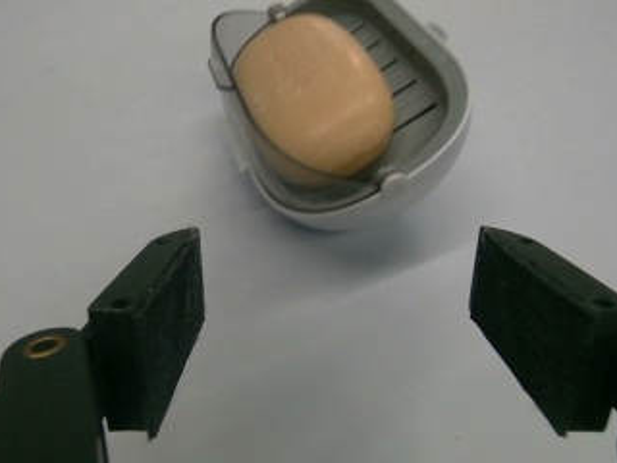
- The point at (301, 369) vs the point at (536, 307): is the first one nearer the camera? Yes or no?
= no
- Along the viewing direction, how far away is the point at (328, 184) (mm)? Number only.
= 158
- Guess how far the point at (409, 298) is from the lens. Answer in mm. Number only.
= 173
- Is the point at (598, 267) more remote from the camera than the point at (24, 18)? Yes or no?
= no
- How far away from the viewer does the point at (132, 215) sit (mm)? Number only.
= 195
